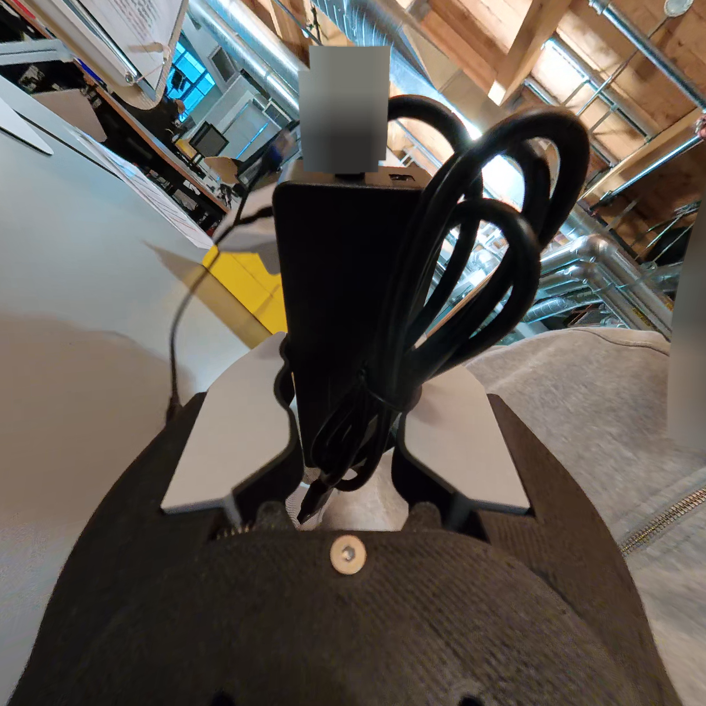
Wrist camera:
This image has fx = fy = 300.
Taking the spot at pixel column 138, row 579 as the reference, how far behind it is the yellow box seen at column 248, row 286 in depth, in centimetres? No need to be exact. 48 cm.
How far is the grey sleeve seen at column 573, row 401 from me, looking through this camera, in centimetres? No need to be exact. 28 cm.
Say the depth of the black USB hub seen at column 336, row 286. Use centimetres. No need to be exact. 9 cm.
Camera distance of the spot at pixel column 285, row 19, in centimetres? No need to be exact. 432 cm.
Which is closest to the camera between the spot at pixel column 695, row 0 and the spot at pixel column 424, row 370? The spot at pixel column 424, row 370.
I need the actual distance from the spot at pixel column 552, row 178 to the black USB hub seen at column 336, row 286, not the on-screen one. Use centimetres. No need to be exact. 325 cm.
